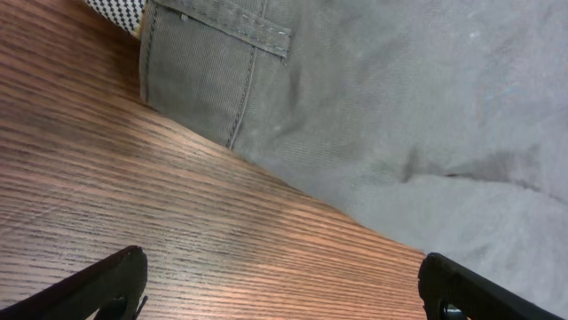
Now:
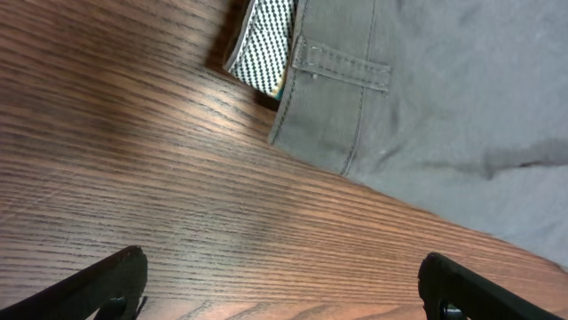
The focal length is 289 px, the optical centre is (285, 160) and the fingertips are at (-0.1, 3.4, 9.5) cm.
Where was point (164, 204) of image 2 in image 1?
[160, 223]
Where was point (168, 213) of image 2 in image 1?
[162, 233]
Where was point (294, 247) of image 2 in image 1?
[283, 269]
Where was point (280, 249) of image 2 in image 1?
[269, 271]
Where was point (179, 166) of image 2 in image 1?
[177, 188]
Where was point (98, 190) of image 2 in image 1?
[96, 208]
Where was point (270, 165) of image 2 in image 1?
[264, 190]
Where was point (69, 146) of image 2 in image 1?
[73, 164]
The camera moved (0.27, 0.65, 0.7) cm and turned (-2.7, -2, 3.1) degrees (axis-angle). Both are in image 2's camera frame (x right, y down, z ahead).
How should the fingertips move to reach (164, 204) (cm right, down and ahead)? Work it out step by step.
Same point in image 1: (160, 223)
Lens distortion: small
Corrected for the turn = (160, 223) rotated by (2.7, 2, -3.1) degrees = (176, 214)
Disparity in x = 176 - 164 = 12 px
Pixels from centre = 176 - 285 = -109 px
Depth = (focal length * move right - pixels from centre * move ahead) / disparity = (289 * 0.27 - (-109) * 0.7) / 12 = (78.03 - (-76.3)) / 12 = 154.33 / 12 = 12.9 cm
Right of the camera = (x - centre x) * depth / focal length = (164 - 285) * 12.9 / 289 = -5.4 cm
Down from the camera = (y - centre y) * depth / focal length = (204 - 160) * 12.9 / 289 = 2.0 cm
From the fingertips = (right, down, depth) - fingertips = (-5.4, 2.0, 12.9) - (-0.1, 3.4, 9.5) = (-5.3, -1.4, 3.4) cm
Is that point where the fingertips would close? no
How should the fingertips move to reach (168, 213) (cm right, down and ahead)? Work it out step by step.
Same point in image 1: (162, 233)
Lens distortion: small
Corrected for the turn = (162, 233) rotated by (2.7, 2, -3.1) degrees = (179, 224)
Disparity in x = 179 - 168 = 11 px
Pixels from centre = 179 - 285 = -106 px
Depth = (focal length * move right - pixels from centre * move ahead) / disparity = (289 * 0.27 - (-106) * 0.7) / 11 = (78.03 - (-74.2)) / 11 = 152.23 / 11 = 13.8 cm
Right of the camera = (x - centre x) * depth / focal length = (168 - 285) * 13.8 / 289 = -5.6 cm
Down from the camera = (y - centre y) * depth / focal length = (213 - 160) * 13.8 / 289 = 2.5 cm
From the fingertips = (right, down, depth) - fingertips = (-5.6, 2.5, 13.8) - (-0.1, 3.4, 9.5) = (-5.5, -0.9, 4.3) cm
Is that point where the fingertips would close? no
